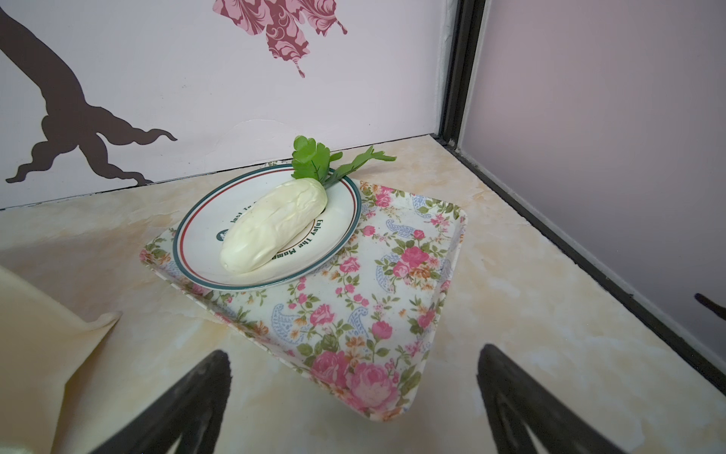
Can you tell me whether the point at column 522, row 347 or the point at column 330, row 86 is closer to the camera? point at column 522, row 347
Can you tell me whether the point at column 59, row 19 or the floral tray @ column 393, row 314 is closer to the camera? floral tray @ column 393, row 314
Can you tell me whether the point at column 580, row 67 or the point at column 138, row 369 is closer to the camera? point at column 138, row 369
